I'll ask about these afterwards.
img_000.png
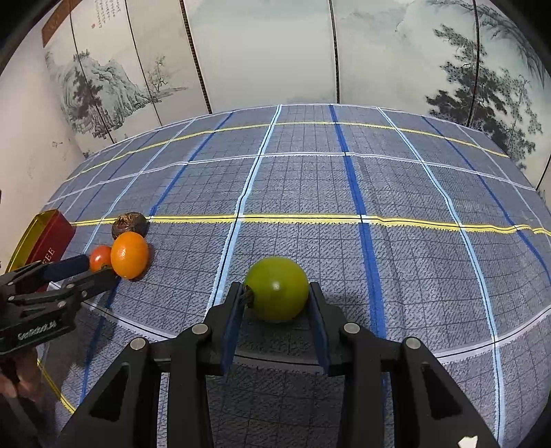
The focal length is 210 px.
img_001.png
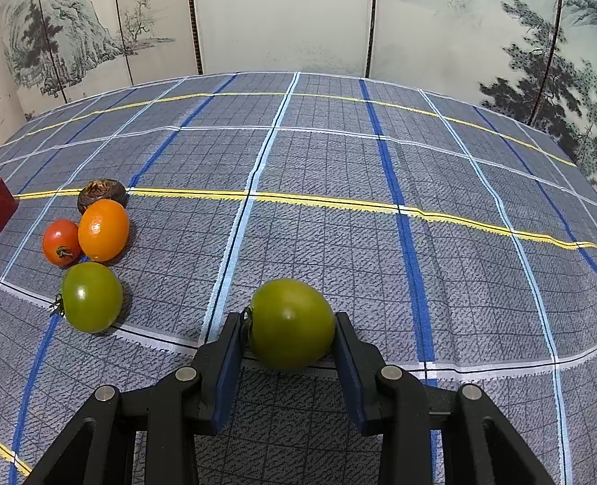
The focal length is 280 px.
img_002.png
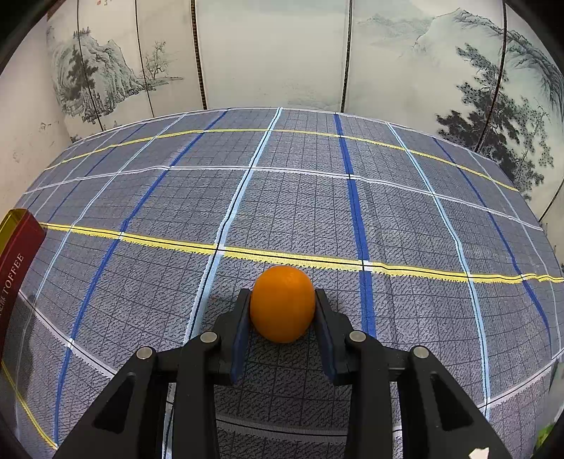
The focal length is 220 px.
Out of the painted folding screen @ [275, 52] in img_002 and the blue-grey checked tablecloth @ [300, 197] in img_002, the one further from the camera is the painted folding screen.
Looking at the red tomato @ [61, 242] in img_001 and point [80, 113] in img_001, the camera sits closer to the red tomato @ [61, 242] in img_001.
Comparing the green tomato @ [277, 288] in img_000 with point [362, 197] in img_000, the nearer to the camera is the green tomato @ [277, 288] in img_000.
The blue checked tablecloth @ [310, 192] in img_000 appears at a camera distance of nineteen centimetres.
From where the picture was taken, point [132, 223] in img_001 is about seventeen centimetres away.
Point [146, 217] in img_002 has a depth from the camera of eighteen centimetres.
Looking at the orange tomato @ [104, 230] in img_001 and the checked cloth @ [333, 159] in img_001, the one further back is the checked cloth.
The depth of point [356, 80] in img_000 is fifty-three centimetres.
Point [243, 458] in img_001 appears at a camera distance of nine centimetres.
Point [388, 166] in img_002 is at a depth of twenty-three centimetres.
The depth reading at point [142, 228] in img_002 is seventeen centimetres.
